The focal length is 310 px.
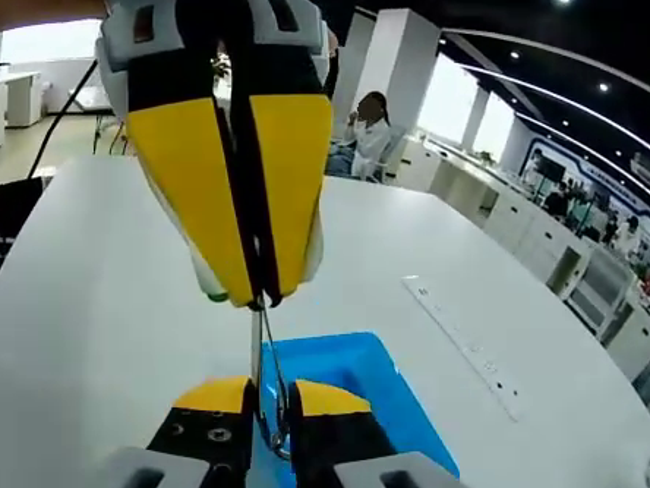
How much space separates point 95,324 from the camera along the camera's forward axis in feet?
0.74

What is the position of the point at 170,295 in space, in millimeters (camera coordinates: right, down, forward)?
(-164, 56, 300)

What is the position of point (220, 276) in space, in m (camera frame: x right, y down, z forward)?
(-0.022, 0.007, 0.062)

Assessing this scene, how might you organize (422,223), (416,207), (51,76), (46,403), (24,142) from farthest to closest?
(51,76), (24,142), (416,207), (422,223), (46,403)

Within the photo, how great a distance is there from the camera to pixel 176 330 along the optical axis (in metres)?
0.27

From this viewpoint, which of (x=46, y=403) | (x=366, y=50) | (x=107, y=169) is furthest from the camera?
(x=366, y=50)

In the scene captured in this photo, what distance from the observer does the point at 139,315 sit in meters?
0.26

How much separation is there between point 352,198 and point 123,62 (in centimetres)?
72.2

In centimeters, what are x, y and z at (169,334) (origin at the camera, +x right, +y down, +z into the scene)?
(-14.5, 8.8, 25.8)

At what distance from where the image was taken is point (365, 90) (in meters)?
4.00

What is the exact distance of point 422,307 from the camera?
450 mm

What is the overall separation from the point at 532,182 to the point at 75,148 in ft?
19.59

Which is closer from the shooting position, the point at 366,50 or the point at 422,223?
the point at 422,223

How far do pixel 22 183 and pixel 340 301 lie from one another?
1.00 meters

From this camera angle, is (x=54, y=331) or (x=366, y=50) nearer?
(x=54, y=331)

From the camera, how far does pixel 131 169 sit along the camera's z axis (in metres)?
0.53

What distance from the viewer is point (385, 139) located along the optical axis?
2.28 metres

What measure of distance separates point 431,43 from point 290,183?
4.72m

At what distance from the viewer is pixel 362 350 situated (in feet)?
0.93

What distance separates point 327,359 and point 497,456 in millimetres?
236

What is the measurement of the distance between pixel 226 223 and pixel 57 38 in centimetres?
473.9

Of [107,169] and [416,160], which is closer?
[107,169]

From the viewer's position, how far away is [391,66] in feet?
11.64
